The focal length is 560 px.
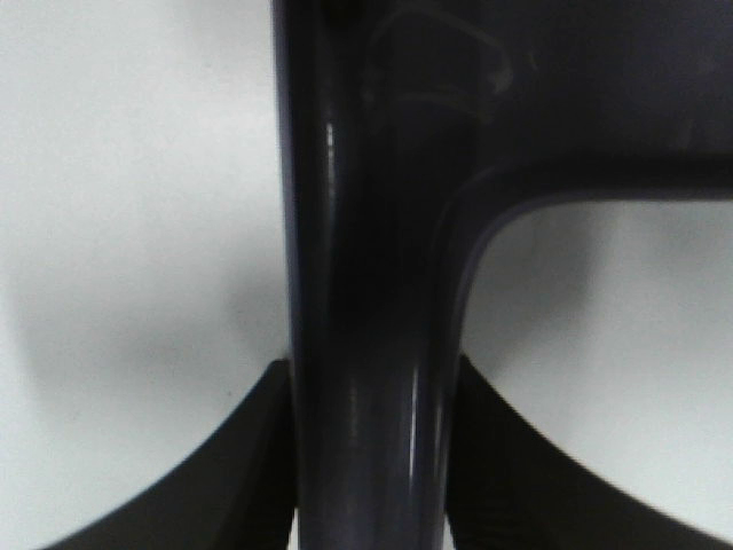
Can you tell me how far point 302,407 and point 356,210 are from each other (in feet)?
0.140

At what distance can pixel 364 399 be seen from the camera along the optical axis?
0.110 meters

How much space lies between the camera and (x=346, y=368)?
0.361ft

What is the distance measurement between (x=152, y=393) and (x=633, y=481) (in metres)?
0.112

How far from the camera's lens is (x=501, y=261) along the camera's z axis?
4.60 inches

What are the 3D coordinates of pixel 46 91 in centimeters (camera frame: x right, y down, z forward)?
(-5.5, -2.8, 9.9)

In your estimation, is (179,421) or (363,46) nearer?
(363,46)

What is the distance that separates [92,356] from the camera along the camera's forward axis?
118 mm

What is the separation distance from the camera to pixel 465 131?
10.1 cm

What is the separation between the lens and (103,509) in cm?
13.2

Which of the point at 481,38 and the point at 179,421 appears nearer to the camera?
the point at 481,38

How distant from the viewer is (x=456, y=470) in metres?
0.104

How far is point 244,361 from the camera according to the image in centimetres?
12.0

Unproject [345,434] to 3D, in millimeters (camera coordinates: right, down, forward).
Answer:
(-4, 36, 112)

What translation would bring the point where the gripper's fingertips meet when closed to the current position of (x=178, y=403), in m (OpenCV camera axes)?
(-0.040, 0.001, 0.002)

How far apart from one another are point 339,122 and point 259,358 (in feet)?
0.174

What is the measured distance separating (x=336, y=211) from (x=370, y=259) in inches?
0.44

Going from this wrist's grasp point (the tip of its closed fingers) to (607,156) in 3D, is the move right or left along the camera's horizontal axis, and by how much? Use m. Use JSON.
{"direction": "right", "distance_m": 0.047}

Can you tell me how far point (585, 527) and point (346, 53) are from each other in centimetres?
7.5

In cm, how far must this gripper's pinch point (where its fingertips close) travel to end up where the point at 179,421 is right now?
4.1

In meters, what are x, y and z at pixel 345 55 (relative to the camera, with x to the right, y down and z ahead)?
(-0.003, -0.032, 0.094)

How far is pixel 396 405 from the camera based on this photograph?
0.111 meters

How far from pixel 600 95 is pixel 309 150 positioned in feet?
0.175
